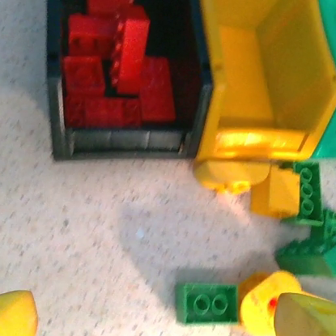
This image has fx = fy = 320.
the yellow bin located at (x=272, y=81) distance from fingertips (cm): 32
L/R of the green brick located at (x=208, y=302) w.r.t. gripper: right
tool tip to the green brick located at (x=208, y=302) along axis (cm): 12
